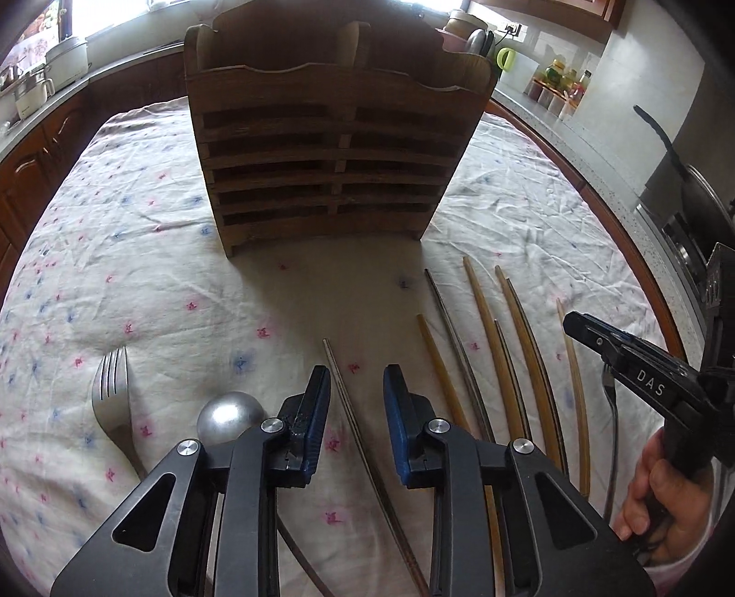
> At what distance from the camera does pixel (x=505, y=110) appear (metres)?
0.513
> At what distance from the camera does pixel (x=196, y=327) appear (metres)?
0.138
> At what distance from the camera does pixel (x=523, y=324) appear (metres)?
0.177
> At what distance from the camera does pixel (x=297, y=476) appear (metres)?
0.065
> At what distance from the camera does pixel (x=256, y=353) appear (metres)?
0.138
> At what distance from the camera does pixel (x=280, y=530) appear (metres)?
0.094
